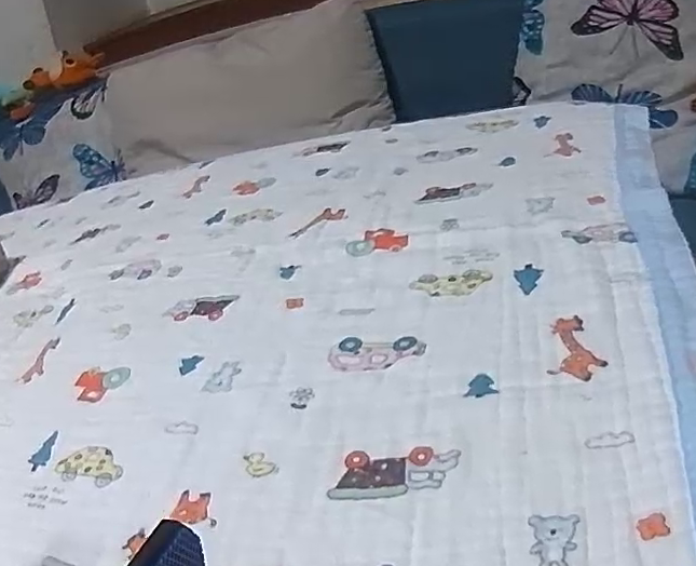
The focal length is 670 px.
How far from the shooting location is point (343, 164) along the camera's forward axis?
0.631m

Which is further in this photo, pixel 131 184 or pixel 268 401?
pixel 131 184

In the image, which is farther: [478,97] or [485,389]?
[478,97]

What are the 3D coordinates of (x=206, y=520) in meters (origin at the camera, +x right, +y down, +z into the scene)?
(-0.067, 0.105, 0.285)

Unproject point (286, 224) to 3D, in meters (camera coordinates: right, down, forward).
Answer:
(-0.050, -0.048, 0.538)

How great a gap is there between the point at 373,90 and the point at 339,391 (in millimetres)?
1088

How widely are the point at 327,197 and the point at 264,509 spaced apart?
1.096 ft

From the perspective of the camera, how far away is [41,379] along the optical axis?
43.8 cm

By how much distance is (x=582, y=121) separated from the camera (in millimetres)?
592

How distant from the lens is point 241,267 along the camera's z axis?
496 millimetres

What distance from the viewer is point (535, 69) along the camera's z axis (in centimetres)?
121.0

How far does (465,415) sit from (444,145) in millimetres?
372

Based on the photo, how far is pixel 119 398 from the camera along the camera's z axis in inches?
15.38

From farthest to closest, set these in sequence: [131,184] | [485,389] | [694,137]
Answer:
[694,137] → [131,184] → [485,389]

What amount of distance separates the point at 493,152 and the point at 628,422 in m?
0.353

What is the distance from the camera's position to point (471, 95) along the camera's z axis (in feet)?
4.388

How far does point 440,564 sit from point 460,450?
0.060m

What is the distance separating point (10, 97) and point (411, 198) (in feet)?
5.142

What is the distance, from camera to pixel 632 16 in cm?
111.5

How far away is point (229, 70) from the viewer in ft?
4.308

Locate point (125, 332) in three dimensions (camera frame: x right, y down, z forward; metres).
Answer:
(-0.160, 0.032, 0.459)

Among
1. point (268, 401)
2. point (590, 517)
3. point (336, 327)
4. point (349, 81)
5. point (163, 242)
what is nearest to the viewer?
point (590, 517)

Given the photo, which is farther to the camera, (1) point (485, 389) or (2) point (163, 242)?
(2) point (163, 242)
